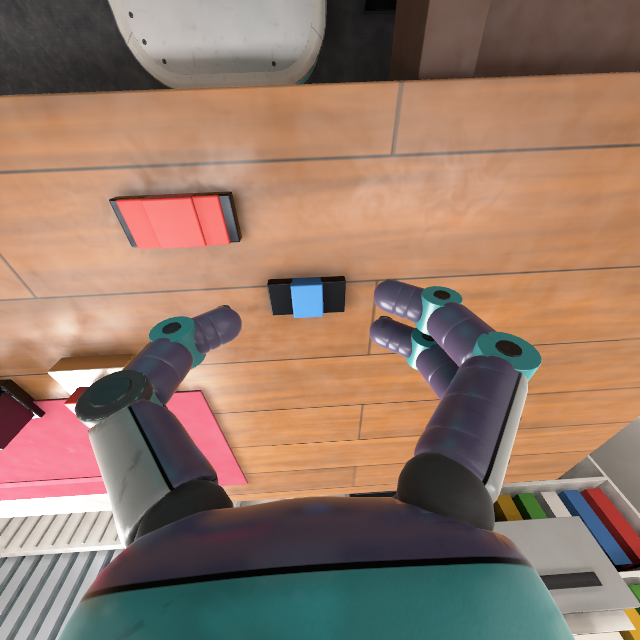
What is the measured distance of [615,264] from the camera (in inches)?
13.51

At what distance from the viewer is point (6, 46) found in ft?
2.273

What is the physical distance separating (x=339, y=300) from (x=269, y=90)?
8.68 inches

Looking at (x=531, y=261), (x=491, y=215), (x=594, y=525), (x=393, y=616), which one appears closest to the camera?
(x=393, y=616)

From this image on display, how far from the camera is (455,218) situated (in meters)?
0.295

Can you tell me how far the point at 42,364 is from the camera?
0.402 m

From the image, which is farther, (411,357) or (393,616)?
(411,357)

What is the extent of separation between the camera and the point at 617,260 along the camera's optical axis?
0.340 metres

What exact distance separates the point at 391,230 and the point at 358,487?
0.773 meters

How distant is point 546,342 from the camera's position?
42.8 centimetres

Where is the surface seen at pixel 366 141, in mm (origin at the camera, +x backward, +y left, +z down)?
(-246, -45, -172)

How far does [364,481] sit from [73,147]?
888 millimetres

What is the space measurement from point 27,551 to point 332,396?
2.745m

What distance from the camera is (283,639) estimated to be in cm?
2.6

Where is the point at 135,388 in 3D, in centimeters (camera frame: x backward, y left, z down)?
(-7.1, 5.1, 1.9)

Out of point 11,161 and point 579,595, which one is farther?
point 579,595

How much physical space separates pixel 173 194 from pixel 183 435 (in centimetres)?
27.7

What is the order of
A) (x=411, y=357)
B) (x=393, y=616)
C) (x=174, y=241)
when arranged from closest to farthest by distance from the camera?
(x=393, y=616) → (x=411, y=357) → (x=174, y=241)

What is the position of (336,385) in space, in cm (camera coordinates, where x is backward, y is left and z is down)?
(-47.0, -3.0, 12.0)

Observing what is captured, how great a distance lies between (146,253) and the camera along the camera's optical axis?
30.2 centimetres

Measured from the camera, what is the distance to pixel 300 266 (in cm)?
32.2

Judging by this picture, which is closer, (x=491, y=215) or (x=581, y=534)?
(x=491, y=215)

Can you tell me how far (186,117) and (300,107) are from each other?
0.102 metres
